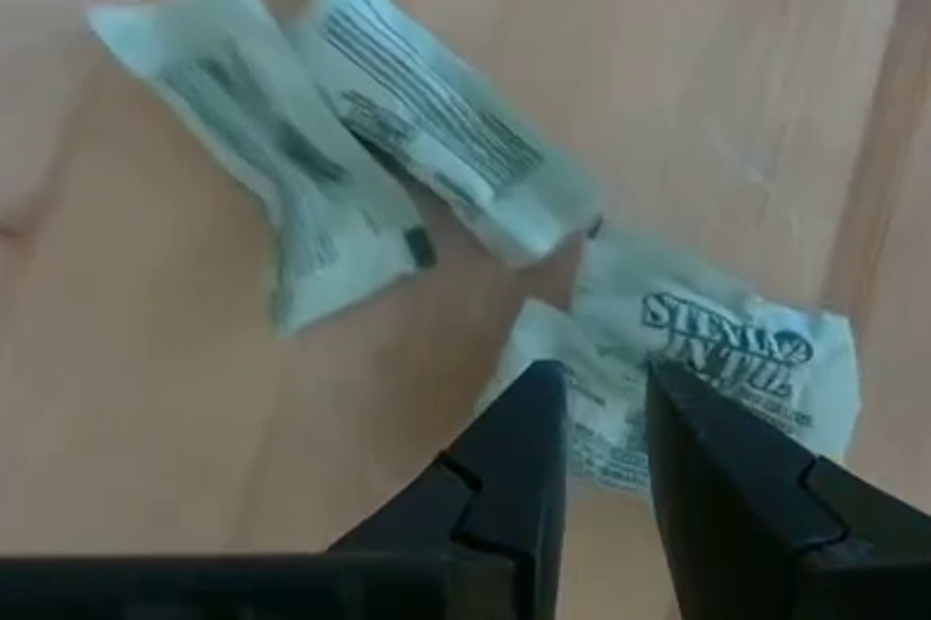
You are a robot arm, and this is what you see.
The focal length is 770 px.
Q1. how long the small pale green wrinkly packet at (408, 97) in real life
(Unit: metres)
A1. 0.056 m

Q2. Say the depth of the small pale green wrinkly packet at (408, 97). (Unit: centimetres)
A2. 12.2 cm

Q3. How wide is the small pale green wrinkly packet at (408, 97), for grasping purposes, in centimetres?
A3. 2.0 cm

